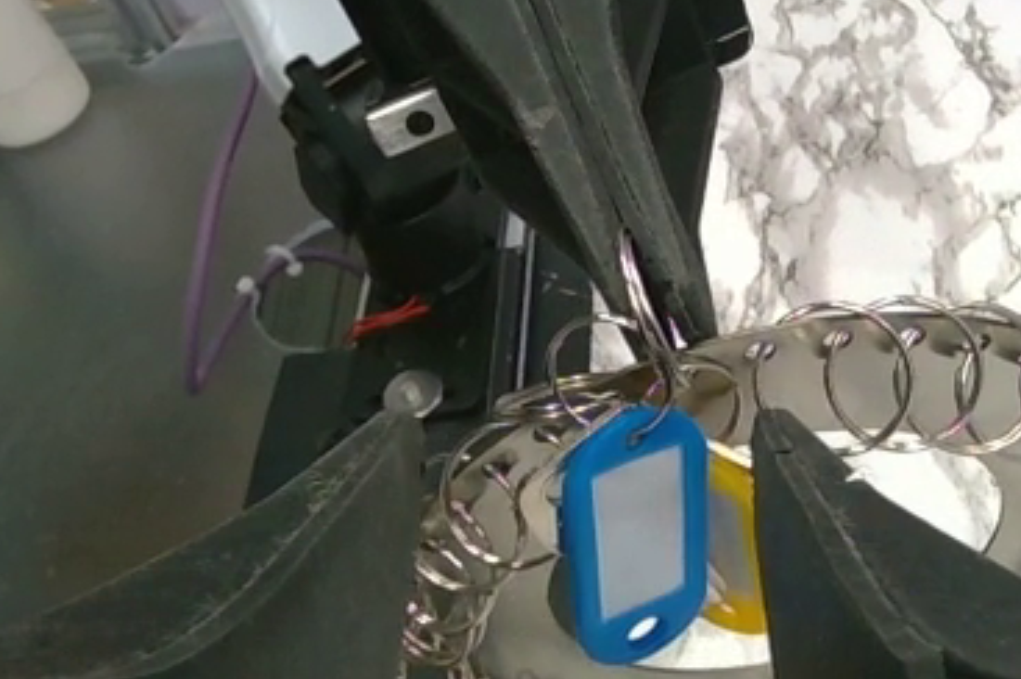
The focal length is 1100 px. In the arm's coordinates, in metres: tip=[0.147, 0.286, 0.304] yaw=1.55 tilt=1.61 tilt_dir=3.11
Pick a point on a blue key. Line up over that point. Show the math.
Blue key: at (635, 535)
Going straight down, the gripper lands at: (583, 434)
Error right in the image ≈ 0.005 m
Error up in the image ≈ -0.011 m
Image right, in the arm's axes = (cos(yaw), sin(yaw)) = (cos(1.55), sin(1.55)) = (0.021, 1.000)
Image up, in the arm's axes = (-sin(yaw), cos(yaw)) = (-1.000, 0.021)
Move = error right × image right + error up × image up = 0.005 × (0.021, 1.000) + (-0.011) × (-1.000, 0.021) = (0.011, 0.005) m
New position = tip + move = (0.147, 0.286) + (0.011, 0.005) = (0.158, 0.291) m
Distance to move = √(0.011² + 0.005²) = 0.012 m
Lined up before the move (within 0.02 m)? 0.012 < 0.02, so yes
